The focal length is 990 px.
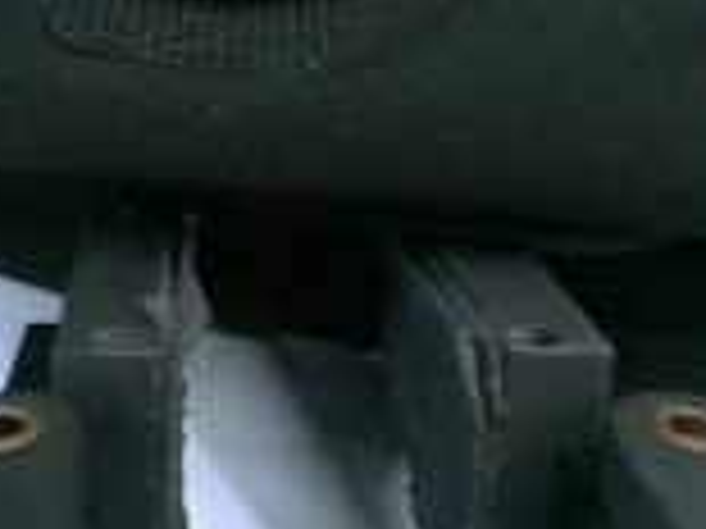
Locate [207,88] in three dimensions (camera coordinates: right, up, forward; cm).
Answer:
(-1.2, 1.4, 7.9)

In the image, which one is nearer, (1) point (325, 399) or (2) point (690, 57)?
(2) point (690, 57)

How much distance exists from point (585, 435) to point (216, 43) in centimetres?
4.2

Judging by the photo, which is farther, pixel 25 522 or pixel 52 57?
pixel 52 57

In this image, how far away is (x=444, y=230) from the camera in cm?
8.8

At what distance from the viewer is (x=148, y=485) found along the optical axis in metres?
0.070

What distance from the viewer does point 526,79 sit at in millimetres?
82

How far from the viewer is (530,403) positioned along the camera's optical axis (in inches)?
2.84

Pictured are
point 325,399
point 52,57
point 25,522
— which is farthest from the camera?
point 325,399

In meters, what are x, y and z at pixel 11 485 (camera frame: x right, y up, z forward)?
(-0.021, -0.014, 0.059)

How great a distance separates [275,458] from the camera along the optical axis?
11.1 centimetres

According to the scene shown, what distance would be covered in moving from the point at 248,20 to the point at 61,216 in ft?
0.105

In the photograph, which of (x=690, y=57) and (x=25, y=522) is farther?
(x=690, y=57)

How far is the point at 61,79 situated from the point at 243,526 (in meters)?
0.053

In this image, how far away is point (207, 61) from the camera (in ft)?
0.263

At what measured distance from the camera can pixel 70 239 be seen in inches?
4.00

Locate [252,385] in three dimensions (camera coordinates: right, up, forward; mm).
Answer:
(-11, -12, 103)

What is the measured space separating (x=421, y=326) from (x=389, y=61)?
0.021 metres

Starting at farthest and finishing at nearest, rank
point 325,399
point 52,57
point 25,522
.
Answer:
point 325,399
point 52,57
point 25,522

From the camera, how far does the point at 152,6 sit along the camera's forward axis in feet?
0.269

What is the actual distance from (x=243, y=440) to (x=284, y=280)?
2.1 cm

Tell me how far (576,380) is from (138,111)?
0.039 m

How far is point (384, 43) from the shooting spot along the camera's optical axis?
0.083 m
